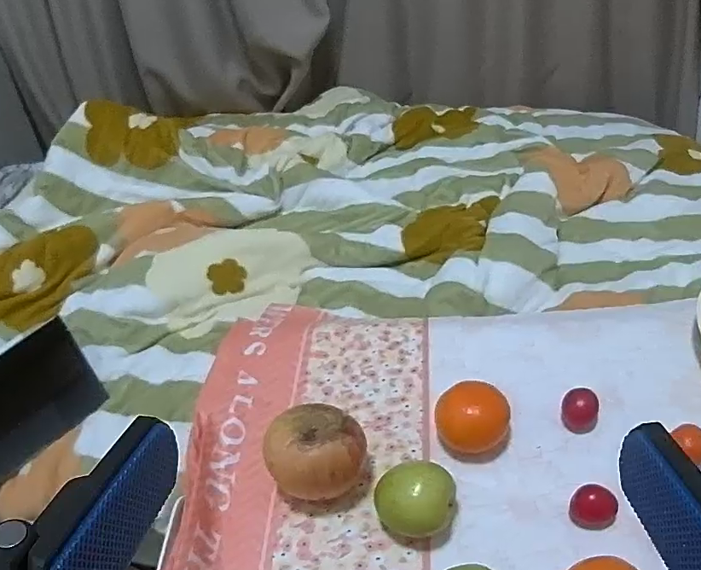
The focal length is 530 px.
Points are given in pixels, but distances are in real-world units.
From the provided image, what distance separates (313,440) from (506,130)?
1061 mm

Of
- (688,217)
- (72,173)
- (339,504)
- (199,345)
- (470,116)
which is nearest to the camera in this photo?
(339,504)

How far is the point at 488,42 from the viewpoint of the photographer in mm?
1368

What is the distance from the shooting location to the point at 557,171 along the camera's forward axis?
0.980 meters

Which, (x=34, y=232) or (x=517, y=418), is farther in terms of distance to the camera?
(x=34, y=232)

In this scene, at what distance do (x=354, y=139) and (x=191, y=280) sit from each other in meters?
0.557

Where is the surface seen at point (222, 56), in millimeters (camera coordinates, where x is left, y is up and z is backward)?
(368, 628, -1335)

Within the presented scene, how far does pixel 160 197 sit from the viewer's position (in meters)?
1.023

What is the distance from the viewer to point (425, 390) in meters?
0.439

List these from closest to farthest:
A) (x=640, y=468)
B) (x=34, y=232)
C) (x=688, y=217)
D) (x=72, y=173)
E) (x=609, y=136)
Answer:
(x=640, y=468) → (x=688, y=217) → (x=34, y=232) → (x=72, y=173) → (x=609, y=136)

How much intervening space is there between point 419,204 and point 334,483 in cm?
74.2

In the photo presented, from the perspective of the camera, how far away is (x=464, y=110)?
1.336m

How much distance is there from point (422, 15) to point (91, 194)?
1.004 meters

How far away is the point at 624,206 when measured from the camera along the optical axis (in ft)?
3.119

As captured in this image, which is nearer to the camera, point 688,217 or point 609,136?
point 688,217

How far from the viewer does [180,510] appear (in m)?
0.333

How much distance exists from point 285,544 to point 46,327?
0.585m

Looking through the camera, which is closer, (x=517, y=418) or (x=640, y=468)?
(x=640, y=468)

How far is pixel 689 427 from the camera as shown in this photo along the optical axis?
0.333 meters

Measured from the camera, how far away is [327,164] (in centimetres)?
115.5

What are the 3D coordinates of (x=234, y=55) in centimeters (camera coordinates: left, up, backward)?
(33.5, 63.8, -135.0)

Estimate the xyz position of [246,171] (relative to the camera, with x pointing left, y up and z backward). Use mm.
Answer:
(228, 244, -1103)

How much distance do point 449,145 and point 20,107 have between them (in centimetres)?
134.6
